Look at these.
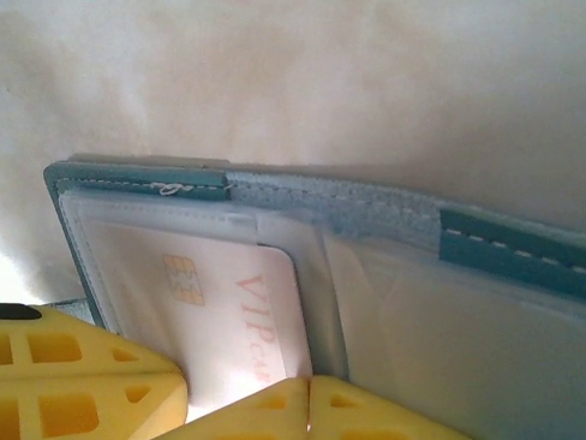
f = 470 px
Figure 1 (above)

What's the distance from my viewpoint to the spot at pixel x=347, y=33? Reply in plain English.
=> 0.064 meters, roughly.
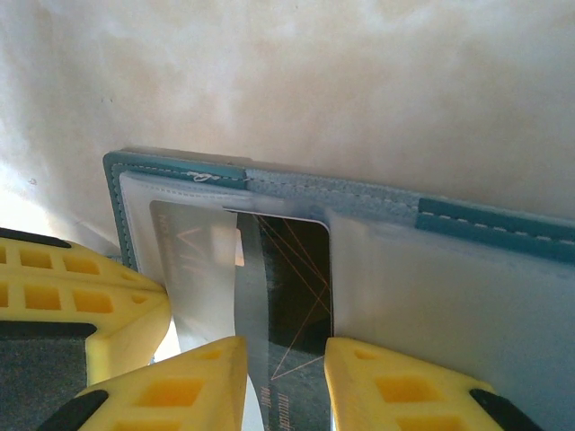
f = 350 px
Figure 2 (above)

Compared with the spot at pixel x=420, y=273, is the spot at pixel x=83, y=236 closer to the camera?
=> No
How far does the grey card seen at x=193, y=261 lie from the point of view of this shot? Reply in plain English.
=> Its depth is about 0.106 meters.
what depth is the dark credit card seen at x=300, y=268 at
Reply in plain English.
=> Approximately 0.087 meters.
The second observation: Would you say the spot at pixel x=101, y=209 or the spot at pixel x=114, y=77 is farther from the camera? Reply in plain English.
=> Probably the spot at pixel x=101, y=209.
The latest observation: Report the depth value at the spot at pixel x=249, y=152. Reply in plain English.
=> Approximately 0.089 meters.
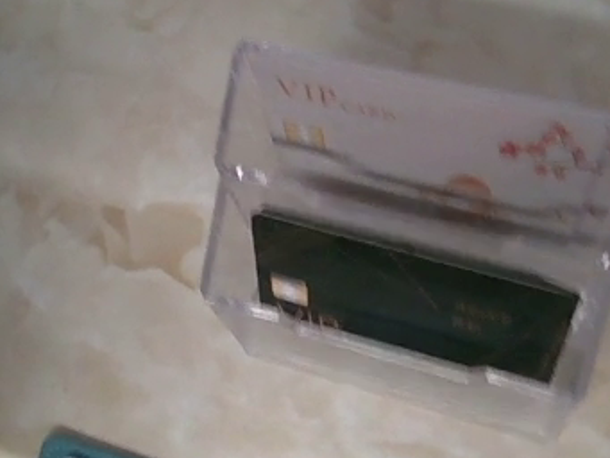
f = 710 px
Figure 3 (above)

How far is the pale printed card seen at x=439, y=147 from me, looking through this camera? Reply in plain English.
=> Estimated at 0.178 meters.
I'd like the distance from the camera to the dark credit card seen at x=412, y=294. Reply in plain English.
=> Depth: 0.184 meters.
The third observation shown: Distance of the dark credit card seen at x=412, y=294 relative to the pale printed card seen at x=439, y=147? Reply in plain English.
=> Best guess: 0.039 meters.
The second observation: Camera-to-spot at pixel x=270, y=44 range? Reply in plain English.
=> It's roughly 0.076 meters from the lens.
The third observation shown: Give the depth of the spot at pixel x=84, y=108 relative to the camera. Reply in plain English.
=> The depth is 0.262 meters.
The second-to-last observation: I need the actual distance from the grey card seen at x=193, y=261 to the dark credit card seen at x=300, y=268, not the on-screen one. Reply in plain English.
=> Just about 0.036 meters.
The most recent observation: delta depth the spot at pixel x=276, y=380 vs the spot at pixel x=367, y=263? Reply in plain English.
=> Something like 0.046 meters.
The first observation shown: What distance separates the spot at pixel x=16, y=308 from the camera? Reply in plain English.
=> It's roughly 0.109 meters from the lens.
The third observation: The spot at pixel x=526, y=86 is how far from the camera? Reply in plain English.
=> 0.219 meters or so.
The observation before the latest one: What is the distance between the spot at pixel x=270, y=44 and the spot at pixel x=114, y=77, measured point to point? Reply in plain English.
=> I get 0.056 meters.
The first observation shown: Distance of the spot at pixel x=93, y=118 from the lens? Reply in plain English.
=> About 0.103 meters from the camera.
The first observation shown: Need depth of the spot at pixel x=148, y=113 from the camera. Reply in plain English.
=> Close to 0.093 meters.
